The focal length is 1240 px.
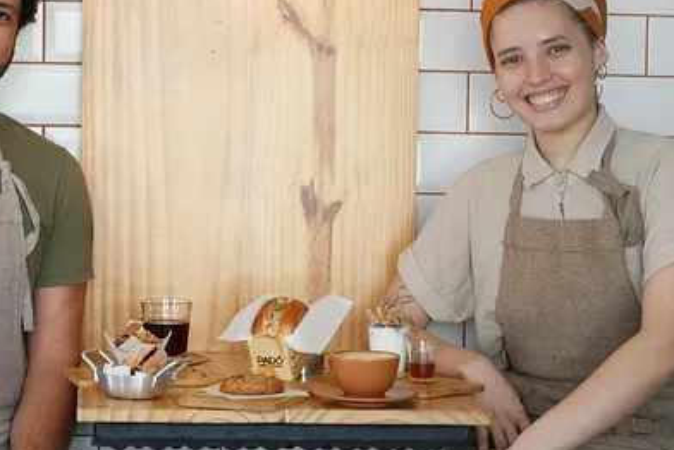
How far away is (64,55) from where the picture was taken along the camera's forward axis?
2.62m

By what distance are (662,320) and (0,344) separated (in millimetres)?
1228

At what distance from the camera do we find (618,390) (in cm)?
220

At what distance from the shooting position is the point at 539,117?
7.96 ft

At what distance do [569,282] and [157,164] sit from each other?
2.93 feet

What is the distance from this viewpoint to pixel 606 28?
2496 mm

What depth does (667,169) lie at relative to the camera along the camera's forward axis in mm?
2358

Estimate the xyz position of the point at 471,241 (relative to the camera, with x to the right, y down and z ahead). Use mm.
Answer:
(275, 33, 2560)

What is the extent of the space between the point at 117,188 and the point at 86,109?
0.18 m

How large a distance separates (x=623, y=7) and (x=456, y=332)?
81 cm

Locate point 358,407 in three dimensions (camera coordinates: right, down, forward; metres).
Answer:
(0.04, 0.31, 2.09)

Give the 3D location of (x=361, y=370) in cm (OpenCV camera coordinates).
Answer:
(4, 25, 212)

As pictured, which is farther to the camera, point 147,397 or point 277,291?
point 277,291

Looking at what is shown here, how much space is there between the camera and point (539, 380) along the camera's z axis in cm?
246

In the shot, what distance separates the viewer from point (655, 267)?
228cm

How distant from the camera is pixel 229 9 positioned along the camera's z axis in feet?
8.68

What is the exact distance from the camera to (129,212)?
2.63 m

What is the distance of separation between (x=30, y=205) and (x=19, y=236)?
0.22 feet

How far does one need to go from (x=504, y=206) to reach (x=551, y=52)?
325 millimetres

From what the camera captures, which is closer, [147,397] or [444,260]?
[147,397]
